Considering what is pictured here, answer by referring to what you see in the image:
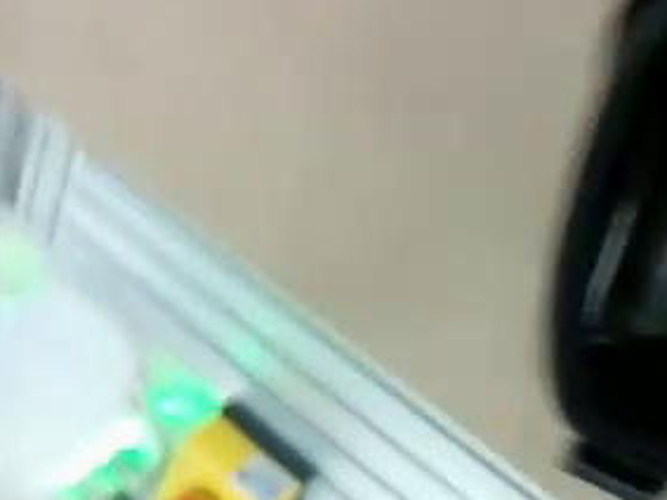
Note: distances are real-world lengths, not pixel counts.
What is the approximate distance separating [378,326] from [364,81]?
3.43 inches

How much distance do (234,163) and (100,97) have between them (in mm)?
76

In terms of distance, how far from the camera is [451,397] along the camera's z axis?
0.977ft

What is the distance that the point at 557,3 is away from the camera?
0.242 metres

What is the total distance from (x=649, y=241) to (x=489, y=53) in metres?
0.107

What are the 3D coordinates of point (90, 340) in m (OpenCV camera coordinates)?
(-0.165, 0.058, 0.565)

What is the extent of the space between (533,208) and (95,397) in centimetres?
37.4

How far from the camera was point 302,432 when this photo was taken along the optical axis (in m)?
0.532

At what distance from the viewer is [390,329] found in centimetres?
30.4

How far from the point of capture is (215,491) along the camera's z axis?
506 mm

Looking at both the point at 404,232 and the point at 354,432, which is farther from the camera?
the point at 354,432

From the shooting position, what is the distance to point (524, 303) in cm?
27.3

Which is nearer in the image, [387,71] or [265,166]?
[387,71]

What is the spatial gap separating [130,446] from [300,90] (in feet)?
1.087

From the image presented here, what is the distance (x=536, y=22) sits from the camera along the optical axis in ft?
0.809

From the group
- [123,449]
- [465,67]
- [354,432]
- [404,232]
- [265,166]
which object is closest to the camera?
[465,67]

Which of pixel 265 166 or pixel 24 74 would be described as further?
pixel 24 74

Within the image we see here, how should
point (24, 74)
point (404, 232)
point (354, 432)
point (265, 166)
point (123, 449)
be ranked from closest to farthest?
1. point (404, 232)
2. point (265, 166)
3. point (24, 74)
4. point (354, 432)
5. point (123, 449)

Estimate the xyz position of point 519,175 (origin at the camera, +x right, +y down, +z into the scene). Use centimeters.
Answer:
(5.7, -2.4, 26.3)

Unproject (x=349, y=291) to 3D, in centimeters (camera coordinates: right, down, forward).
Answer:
(0.6, 1.5, 31.0)

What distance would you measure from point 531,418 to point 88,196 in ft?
1.295

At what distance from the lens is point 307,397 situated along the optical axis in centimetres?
52.2

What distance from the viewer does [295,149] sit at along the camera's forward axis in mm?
307
